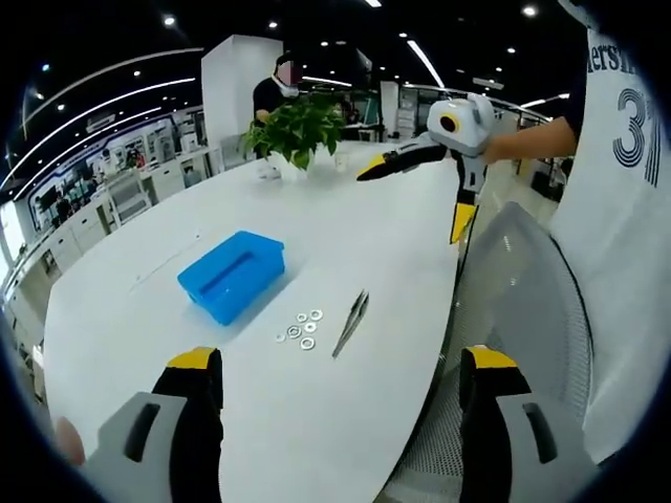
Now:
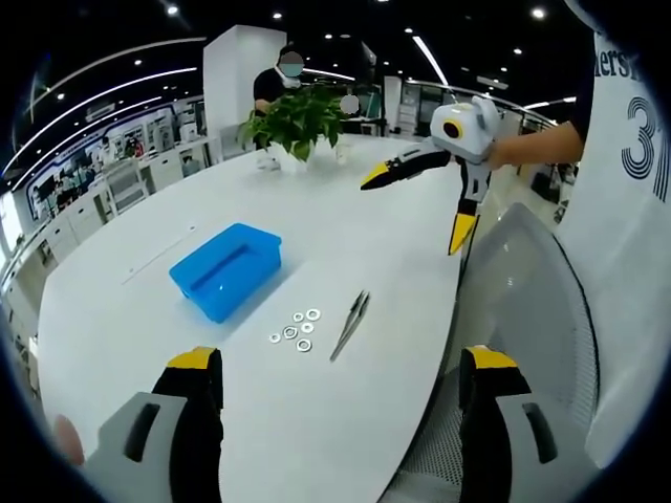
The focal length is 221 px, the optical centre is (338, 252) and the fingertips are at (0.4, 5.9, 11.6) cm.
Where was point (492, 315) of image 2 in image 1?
[490, 312]
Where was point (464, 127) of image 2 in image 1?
[461, 121]
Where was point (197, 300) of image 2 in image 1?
[205, 303]
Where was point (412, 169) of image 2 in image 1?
[409, 162]
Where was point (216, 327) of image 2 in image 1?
[223, 329]
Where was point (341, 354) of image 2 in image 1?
[343, 352]
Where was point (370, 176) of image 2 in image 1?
[366, 168]
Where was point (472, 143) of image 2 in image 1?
[468, 136]
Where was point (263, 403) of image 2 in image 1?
[267, 401]
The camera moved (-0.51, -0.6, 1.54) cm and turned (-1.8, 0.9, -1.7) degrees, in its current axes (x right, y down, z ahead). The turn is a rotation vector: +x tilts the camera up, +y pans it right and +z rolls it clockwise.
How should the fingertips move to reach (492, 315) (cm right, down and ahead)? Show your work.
Match in image 1: (490, 312)
Lens distortion: too large to triangulate
Depth ~ 26.0 cm
Right of the camera ~ 22.9 cm
Down from the camera ~ 9.4 cm
From the fingertips = (right, down, depth) - fingertips = (22.9, 9.4, 26.0) - (0.4, 5.9, 11.6) = (22.5, 3.5, 14.4) cm
Between the fingers? no
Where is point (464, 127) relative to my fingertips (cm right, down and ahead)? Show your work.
Match in image 1: (461, 121)
Lens distortion: too large to triangulate
Depth ~ 19.0 cm
Right of the camera ~ 14.3 cm
Down from the camera ~ -14.2 cm
From the fingertips = (right, down, depth) - fingertips = (14.3, -14.2, 19.0) - (0.4, 5.9, 11.6) = (13.9, -20.1, 7.4) cm
Between the fingers? no
